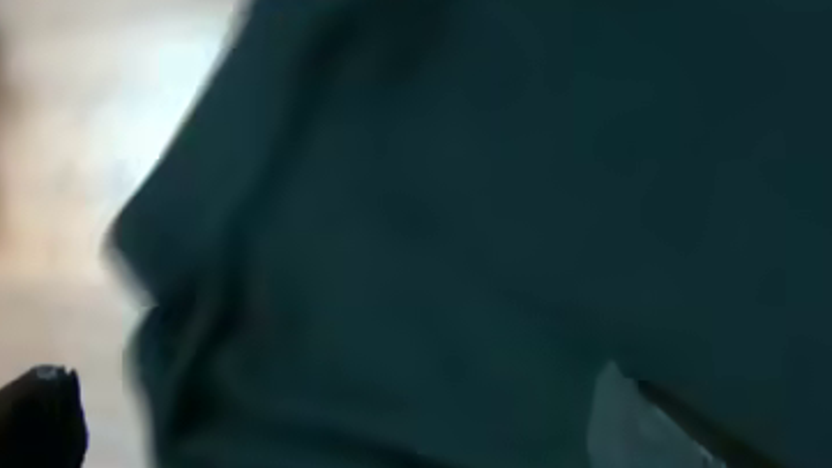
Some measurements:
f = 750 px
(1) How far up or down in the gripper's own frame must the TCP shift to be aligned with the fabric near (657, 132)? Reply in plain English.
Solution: Go 1.8 in down.
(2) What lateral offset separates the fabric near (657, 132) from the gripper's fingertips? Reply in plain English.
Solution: My estimate is 4.6 in to the right.
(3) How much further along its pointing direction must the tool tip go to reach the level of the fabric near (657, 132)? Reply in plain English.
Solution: 7.1 in more.
